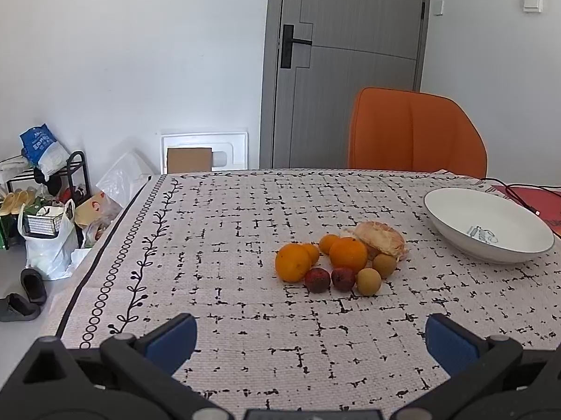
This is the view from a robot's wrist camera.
If this photo were placed immediately to the right of another photo, would the white plate seen at (x=483, y=224) be closer to the join than to this photo's outer edge?
Answer:
no
To look directly at the white plate seen at (x=483, y=224), should a person facing the camera head-on turn right or left?
Answer:
left
